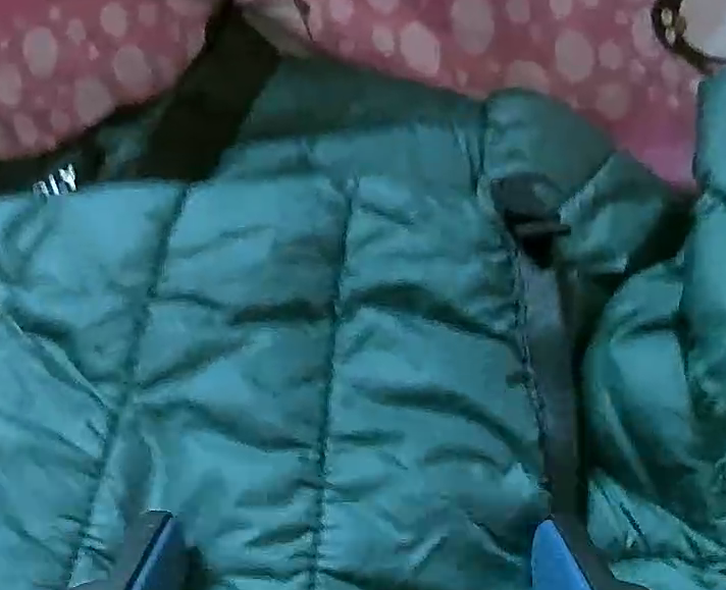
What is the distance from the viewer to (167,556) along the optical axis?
0.317 feet

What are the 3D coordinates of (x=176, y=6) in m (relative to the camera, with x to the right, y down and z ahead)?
(-0.076, -0.121, 0.234)

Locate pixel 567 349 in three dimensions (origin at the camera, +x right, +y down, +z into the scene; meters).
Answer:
(0.045, 0.011, 0.135)

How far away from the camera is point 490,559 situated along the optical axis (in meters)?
0.10

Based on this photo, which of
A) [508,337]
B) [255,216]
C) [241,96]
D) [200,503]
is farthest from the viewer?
[241,96]

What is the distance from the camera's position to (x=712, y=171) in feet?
0.51

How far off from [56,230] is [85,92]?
0.11 metres

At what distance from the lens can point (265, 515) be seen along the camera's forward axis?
0.11 m

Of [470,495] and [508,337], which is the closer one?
[470,495]

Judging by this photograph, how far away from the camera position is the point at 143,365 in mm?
137

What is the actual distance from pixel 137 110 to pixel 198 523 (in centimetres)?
18.9

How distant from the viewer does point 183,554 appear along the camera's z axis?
0.10 m

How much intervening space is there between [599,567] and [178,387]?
3.62 inches

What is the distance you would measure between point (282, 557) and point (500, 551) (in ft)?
0.13

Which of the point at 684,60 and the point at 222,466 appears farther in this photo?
the point at 684,60

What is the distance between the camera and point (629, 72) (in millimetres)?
229

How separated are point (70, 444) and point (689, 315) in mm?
138

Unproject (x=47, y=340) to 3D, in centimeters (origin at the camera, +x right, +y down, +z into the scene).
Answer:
(-8.0, 1.0, 14.5)

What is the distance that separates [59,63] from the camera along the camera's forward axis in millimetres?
244

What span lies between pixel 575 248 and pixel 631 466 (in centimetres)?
7.7

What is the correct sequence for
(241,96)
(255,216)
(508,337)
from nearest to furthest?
(508,337) < (255,216) < (241,96)

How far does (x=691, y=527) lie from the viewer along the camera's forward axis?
0.346 feet

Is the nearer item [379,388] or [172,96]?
[379,388]
